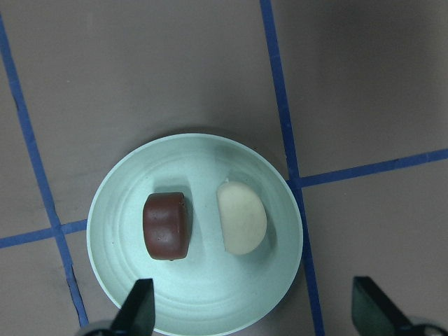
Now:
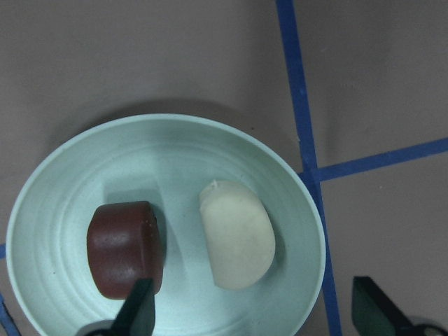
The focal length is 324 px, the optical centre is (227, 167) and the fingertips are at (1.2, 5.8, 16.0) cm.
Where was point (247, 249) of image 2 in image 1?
[247, 223]
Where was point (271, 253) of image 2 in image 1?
[263, 228]
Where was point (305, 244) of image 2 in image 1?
[289, 230]
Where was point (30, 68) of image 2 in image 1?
[115, 104]
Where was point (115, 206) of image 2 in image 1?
[160, 194]
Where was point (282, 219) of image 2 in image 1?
[274, 212]
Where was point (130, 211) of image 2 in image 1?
[171, 197]
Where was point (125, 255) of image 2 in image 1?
[166, 225]
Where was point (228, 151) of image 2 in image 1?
[237, 161]
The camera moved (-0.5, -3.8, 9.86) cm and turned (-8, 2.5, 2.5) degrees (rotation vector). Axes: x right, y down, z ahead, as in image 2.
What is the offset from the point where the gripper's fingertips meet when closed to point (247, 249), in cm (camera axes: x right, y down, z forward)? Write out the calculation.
In image 1: (247, 223)
Lens distortion: small
With the camera's turn undone = (247, 223) rotated by (8, -2.5, -2.5) degrees = (234, 177)
Shift in y = 177 - 249 = -72 px
Pixels from centre = 177 - 167 = 10 px
Depth = (focal length · move down - pixels from centre · move ahead) / shift = (324 · (-3.8) - 10 · 9.86) / (-72) = (-1231.2 - 98.6) / (-72) = -1329.8 / (-72) = 18.5 cm
Right of the camera = (x - centre x) · depth / focal length = (247 - 227) · 18.5 / 324 = 1.1 cm
Down from the camera = (y - centre y) · depth / focal length = (249 - 167) · 18.5 / 324 = 4.7 cm
From the fingertips = (right, down, depth) - fingertips = (1.1, 4.7, 18.5) - (1.2, 5.8, 16.0) = (-0.1, -1.1, 2.5) cm
Is that point where the fingertips would close? no
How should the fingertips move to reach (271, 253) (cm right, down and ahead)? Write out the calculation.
In image 1: (263, 228)
Lens distortion: small
With the camera's turn undone = (263, 228) rotated by (8, -2.5, -2.5) degrees = (250, 181)
Shift in y = 181 - 253 = -72 px
Pixels from centre = 181 - 167 = 14 px
Depth = (focal length · move down - pixels from centre · move ahead) / shift = (324 · (-3.8) - 14 · 9.86) / (-72) = (-1231.2 - 138.04) / (-72) = -1369.24 / (-72) = 19.0 cm
Right of the camera = (x - centre x) · depth / focal length = (271 - 227) · 19.0 / 324 = 2.6 cm
Down from the camera = (y - centre y) · depth / focal length = (253 - 167) · 19.0 / 324 = 5.0 cm
From the fingertips = (right, down, depth) - fingertips = (2.6, 5.0, 19.0) - (1.2, 5.8, 16.0) = (1.4, -0.8, 3.0) cm
Is that point where the fingertips would close? no
